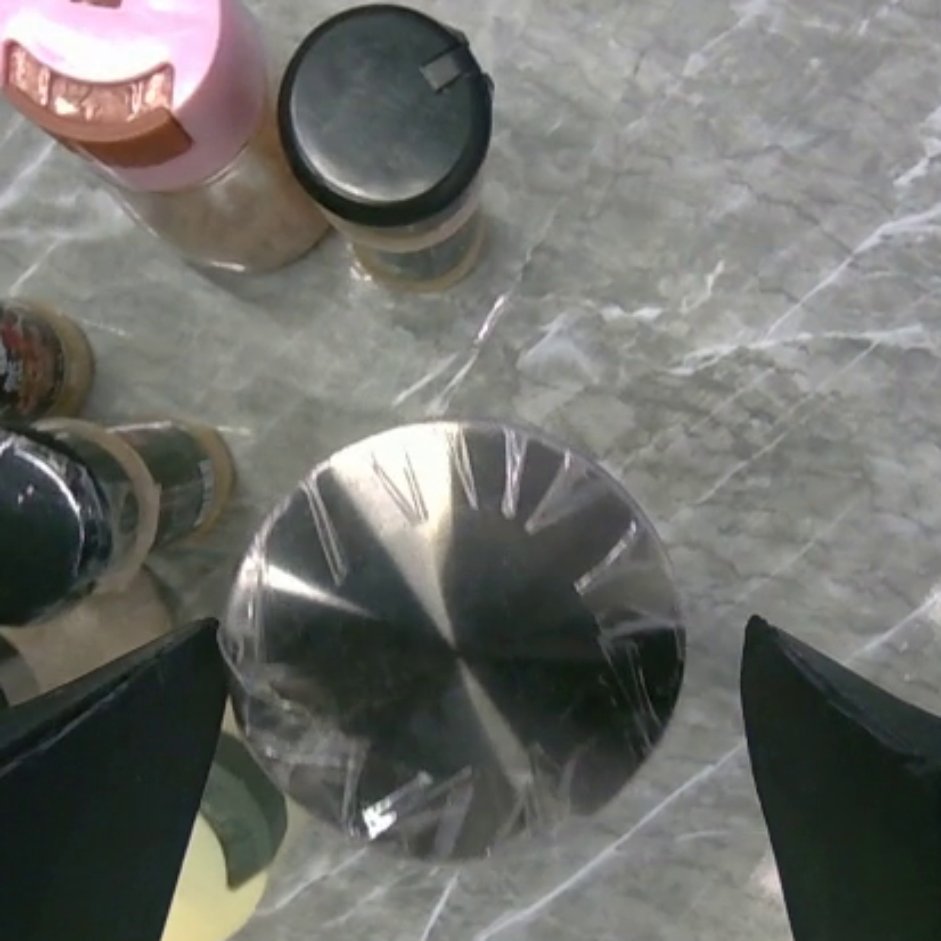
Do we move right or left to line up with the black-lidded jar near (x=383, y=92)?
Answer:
left
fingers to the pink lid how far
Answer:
~11.9 cm
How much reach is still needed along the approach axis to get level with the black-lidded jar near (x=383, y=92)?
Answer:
~9.0 cm
